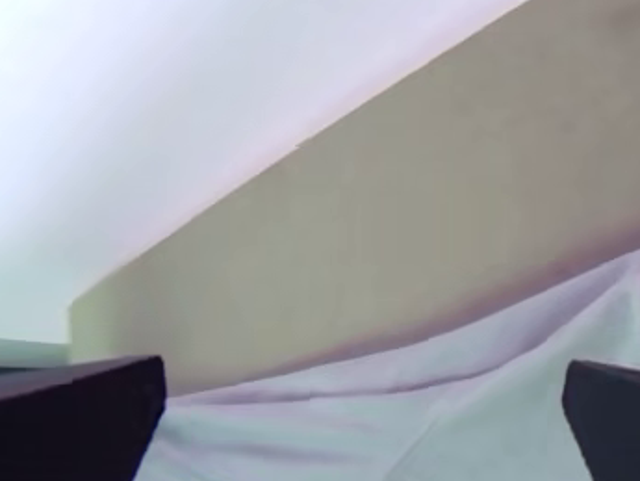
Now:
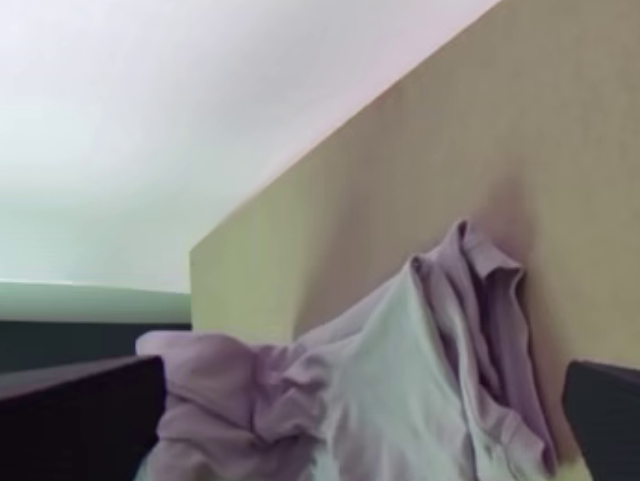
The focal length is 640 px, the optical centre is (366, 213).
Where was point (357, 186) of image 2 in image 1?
[236, 266]
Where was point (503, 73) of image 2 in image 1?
[393, 165]
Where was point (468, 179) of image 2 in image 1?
[352, 274]
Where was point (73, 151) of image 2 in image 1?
out of view
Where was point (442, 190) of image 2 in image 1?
[324, 283]
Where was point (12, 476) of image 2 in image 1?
on the gripper
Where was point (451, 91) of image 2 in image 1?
[337, 179]
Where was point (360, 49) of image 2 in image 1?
[243, 123]
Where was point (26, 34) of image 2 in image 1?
out of view
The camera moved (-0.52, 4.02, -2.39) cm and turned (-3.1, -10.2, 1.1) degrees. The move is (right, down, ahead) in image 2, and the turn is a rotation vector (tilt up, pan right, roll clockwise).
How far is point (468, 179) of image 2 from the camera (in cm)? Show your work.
Match in image 1: (352, 274)
Lens distortion: small
Without the rotation = (352, 274) rotated by (3.1, 10.2, -1.1) degrees = (467, 239)
Disparity in y = 239 - 179 = 60 px
Pixels from centre = 239 - 213 = 26 px
Depth = (focal length * move down - pixels from centre * move ahead) / disparity = (640 * 4.02 - 26 * (-2.39)) / 60 = (2572.8 - (-62.14)) / 60 = 2634.94 / 60 = 43.9 cm
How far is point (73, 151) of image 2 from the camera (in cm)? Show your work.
Match in image 1: out of view, so can't triangulate
Estimated depth ~ 65.6 cm
